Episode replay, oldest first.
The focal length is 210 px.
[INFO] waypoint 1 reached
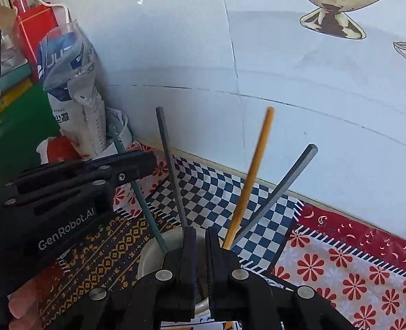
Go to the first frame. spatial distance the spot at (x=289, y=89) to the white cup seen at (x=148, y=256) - 8.6 inches
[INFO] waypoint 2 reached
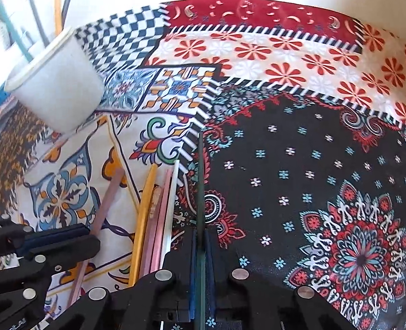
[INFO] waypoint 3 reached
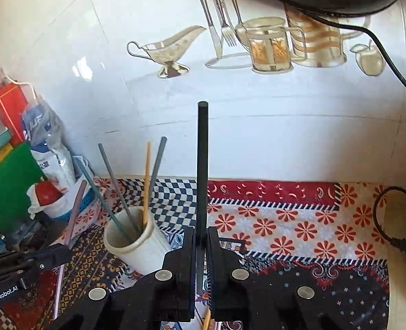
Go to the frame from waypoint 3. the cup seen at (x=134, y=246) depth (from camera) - 10.6 inches
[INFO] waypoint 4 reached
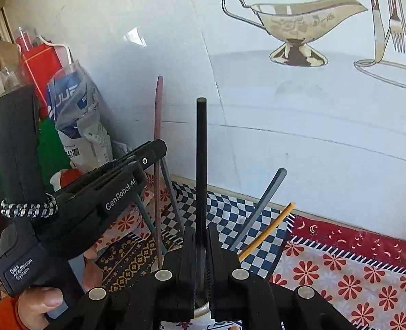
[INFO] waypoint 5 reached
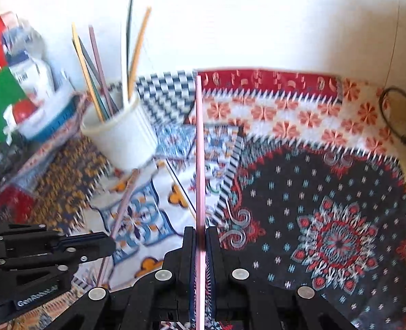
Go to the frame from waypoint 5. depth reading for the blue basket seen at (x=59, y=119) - 16.2 inches
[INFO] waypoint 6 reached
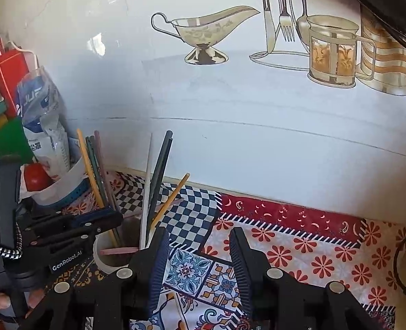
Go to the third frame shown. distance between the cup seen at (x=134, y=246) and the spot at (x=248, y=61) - 11.7 inches
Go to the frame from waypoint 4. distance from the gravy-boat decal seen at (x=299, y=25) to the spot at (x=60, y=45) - 19.4 inches
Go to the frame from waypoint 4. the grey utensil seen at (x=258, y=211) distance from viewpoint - 6.7 inches
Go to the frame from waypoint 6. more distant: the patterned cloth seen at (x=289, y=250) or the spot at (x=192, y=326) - the patterned cloth seen at (x=289, y=250)
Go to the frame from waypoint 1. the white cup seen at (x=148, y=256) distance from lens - 7.6 inches
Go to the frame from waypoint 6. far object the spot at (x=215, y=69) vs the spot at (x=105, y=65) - the spot at (x=105, y=65)
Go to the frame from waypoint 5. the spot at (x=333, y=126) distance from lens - 10.7 inches
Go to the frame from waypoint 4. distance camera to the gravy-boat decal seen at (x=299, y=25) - 5.6 inches
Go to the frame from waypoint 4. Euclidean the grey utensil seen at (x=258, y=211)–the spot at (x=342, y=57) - 6.2 inches
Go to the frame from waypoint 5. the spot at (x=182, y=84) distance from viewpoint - 15.1 inches
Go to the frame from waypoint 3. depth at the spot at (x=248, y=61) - 9.9 inches
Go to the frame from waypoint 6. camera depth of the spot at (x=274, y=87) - 8.6 inches
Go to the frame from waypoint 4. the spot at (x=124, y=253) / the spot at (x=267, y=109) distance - 13.6 inches
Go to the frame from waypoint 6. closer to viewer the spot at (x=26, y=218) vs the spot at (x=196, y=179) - the spot at (x=26, y=218)
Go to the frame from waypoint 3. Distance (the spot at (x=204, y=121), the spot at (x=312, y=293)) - 3.7 inches
